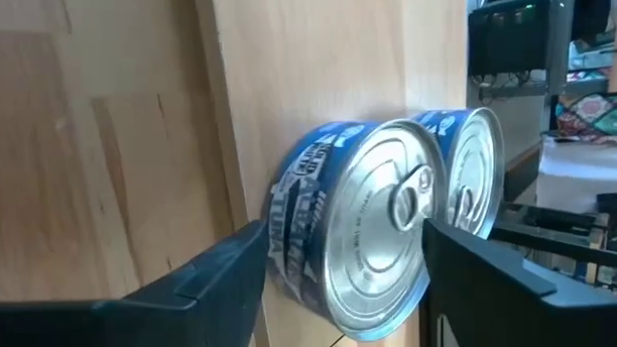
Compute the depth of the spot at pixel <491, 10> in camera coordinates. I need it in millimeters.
It's 2214mm away.
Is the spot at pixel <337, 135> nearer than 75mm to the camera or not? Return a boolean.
False
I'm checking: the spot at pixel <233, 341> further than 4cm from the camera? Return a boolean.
True
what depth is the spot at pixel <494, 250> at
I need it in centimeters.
Maybe 7.8cm.
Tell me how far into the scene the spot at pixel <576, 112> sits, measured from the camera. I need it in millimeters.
3848mm from the camera.
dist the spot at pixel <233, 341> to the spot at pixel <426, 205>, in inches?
Estimated: 3.9in.
